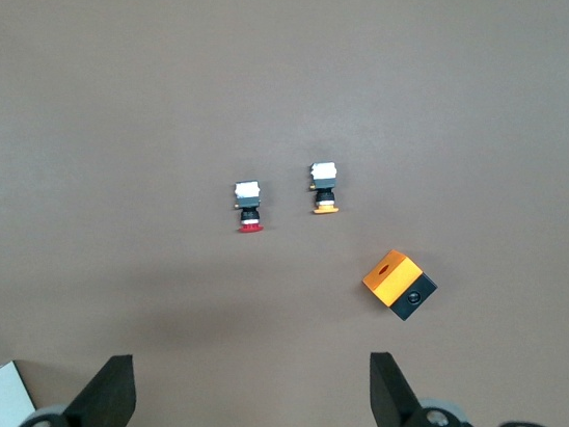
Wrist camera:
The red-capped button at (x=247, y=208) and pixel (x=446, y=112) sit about 0.349 m from each other.
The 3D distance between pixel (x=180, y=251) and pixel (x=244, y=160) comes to 0.179 m.
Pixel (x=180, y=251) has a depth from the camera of 0.644 m.
